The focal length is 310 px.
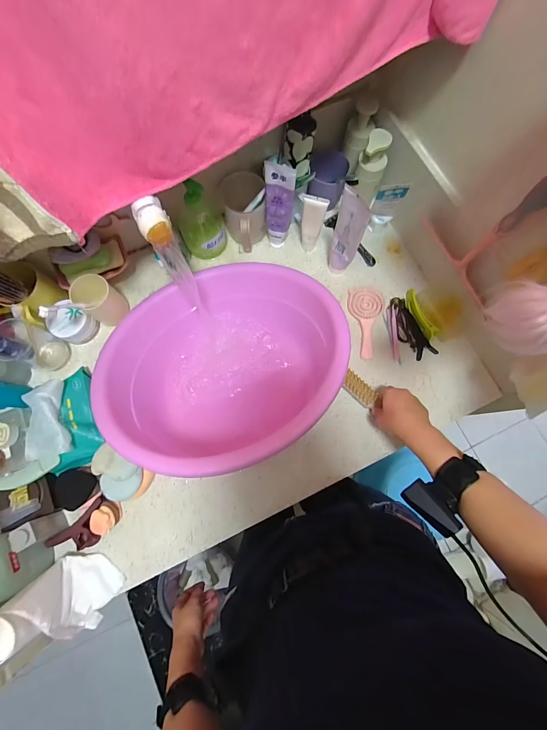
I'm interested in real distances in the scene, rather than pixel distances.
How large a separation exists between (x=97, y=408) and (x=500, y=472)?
1718 millimetres

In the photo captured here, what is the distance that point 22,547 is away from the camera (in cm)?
46.3

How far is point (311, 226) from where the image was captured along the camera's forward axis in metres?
0.589

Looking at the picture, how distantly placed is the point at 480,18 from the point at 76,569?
91.9 centimetres

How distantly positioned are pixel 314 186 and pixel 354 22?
0.963 ft

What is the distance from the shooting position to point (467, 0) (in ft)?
1.096

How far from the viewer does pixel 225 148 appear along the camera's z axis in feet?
1.269

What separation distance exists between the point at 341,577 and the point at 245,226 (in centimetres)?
55.0

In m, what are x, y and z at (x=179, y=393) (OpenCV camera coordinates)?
(-0.195, 0.060, 0.645)

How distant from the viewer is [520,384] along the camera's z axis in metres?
0.467

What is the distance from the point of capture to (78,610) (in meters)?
0.490

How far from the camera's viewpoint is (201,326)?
2.169 feet

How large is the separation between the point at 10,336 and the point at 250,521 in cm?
57.2

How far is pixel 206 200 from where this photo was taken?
1.925ft

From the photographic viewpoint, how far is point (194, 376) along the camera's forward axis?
0.657 metres

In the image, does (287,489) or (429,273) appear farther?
(429,273)

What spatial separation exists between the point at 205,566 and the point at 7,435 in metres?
0.863

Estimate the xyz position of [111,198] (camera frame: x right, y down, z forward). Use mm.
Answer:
(-201, -207, 389)

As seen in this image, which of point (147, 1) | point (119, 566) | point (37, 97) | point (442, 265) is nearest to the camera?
point (147, 1)

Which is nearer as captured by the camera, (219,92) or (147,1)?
(147,1)

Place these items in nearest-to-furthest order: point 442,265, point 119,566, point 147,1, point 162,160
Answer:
point 147,1, point 162,160, point 119,566, point 442,265

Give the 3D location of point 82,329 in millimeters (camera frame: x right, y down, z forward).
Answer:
(-351, -66, 574)

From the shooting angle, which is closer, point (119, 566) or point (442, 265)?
point (119, 566)
